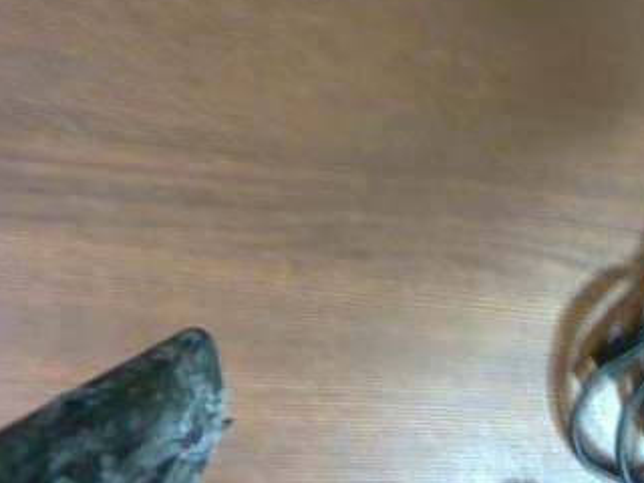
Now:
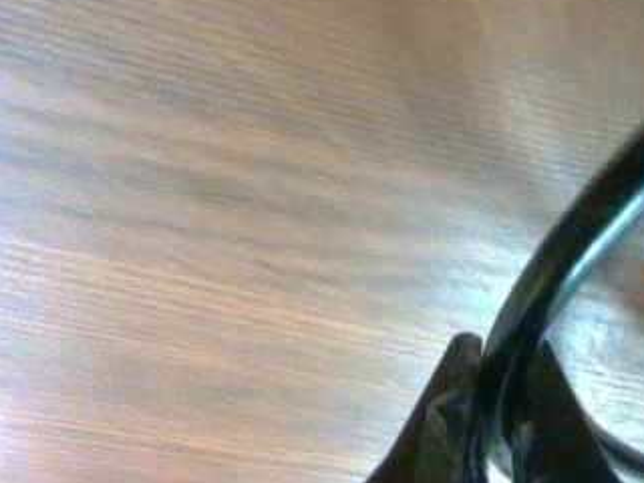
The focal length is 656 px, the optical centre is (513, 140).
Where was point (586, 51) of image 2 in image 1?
[387, 95]
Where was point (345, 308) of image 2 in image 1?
[277, 266]
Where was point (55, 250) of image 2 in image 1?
[104, 246]
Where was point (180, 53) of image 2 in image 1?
[177, 120]
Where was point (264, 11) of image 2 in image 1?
[220, 93]
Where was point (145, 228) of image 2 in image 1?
[157, 225]
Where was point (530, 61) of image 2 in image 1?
[359, 104]
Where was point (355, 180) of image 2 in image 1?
[275, 181]
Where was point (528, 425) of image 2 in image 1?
on the gripper
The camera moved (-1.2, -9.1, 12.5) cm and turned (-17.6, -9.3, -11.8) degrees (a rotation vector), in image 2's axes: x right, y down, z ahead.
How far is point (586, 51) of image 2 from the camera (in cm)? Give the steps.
In image 1: (387, 95)
Lens distortion: small
With the camera's turn undone = (387, 95) rotated by (17.6, 9.3, 11.8) degrees = (524, -131)
Parallax in y = -131 − 51 = -182 px
Pixels from centre = -131 − 140 = -271 px
Depth = (focal length × move down − pixels from centre × move ahead) / parallax = (656 × (-9.1) − (-271) × 12.5) / (-182) = (-5969.6 − (-3387.5)) / (-182) = -2582.1 / (-182) = 14.2 cm
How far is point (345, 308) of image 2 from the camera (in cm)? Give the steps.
In image 1: (277, 266)
Lens distortion: small
With the camera's turn undone = (277, 266) rotated by (17.6, 9.3, 11.8) degrees = (393, 25)
Parallax in y = 25 − 308 = -283 px
Pixels from centre = 25 − 140 = -115 px
Depth = (focal length × move down − pixels from centre × move ahead) / parallax = (656 × (-9.1) − (-115) × 12.5) / (-283) = (-5969.6 − (-1437.5)) / (-283) = -4532.1 / (-283) = 16.0 cm
